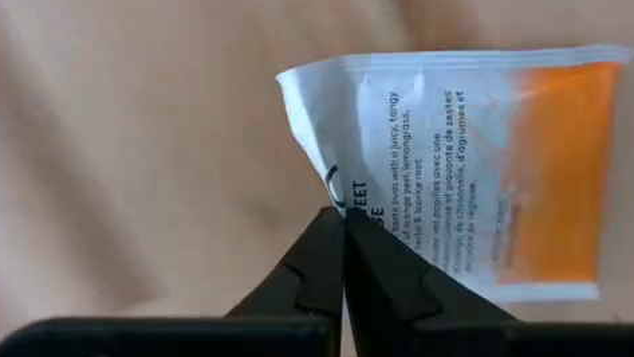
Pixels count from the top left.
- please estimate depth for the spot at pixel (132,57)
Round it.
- It's about 11 centimeters away.
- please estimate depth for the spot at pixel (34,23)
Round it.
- It's about 10 centimeters away.
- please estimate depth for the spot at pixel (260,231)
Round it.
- It's about 12 centimeters away.
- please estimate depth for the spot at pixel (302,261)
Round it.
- It's about 7 centimeters away.
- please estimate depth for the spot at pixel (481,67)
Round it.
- It's about 10 centimeters away.
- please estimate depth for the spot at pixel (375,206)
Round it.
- It's about 11 centimeters away.
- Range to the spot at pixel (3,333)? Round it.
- Close to 13 centimeters.
